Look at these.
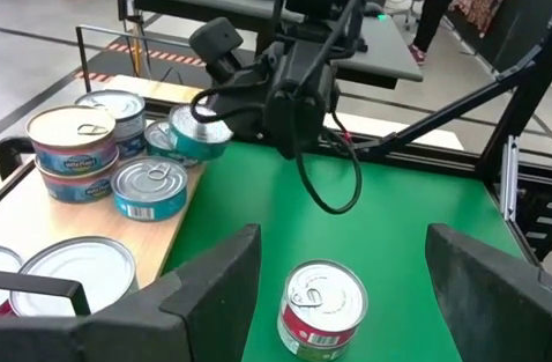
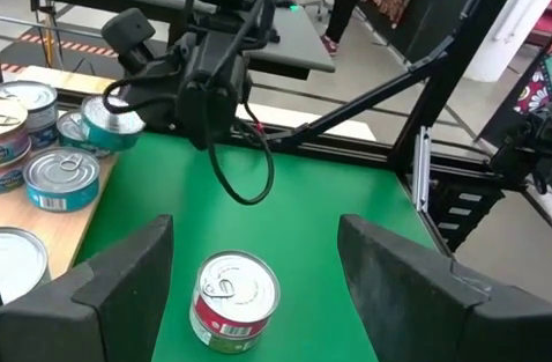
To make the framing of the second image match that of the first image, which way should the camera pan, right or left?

left

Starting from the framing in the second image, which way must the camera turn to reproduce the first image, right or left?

left

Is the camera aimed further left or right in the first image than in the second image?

left

